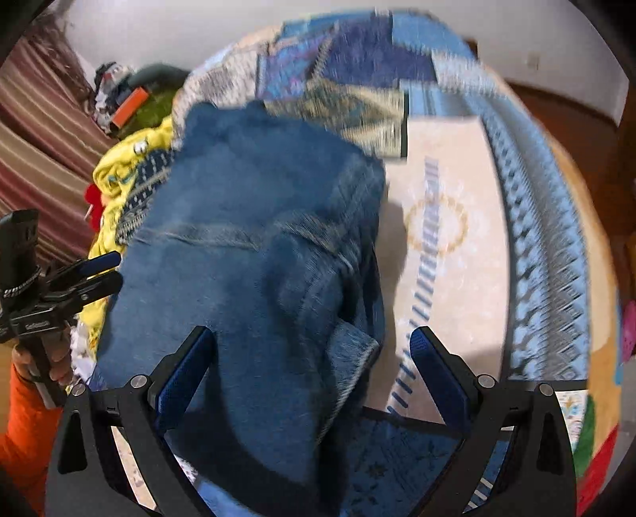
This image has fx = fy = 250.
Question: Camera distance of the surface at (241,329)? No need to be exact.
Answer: 0.11 m

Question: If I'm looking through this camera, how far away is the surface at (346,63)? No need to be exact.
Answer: 0.32 m

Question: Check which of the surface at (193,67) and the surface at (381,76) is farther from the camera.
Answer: the surface at (193,67)

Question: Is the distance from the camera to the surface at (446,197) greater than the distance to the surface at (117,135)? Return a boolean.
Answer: false

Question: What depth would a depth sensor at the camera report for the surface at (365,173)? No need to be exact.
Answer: 0.13 m

